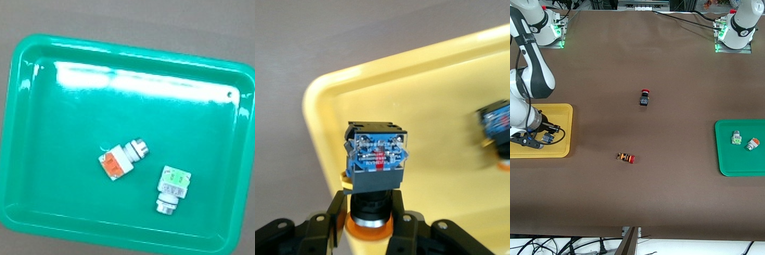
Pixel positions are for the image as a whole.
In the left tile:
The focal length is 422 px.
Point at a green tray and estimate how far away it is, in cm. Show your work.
Position in the image: (36, 125)
Opposite edges: (2, 129), (252, 166)
Apparent size = √((252 - 2)² + (166 - 129)²) = 253 px
Real size ≈ 33.4 cm
Depth = focal length · real size / apparent size = 422 · 33.4 / 253 = 55.7 cm
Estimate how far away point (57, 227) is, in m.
0.569
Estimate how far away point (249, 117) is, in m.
0.549
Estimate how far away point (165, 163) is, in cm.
58.2
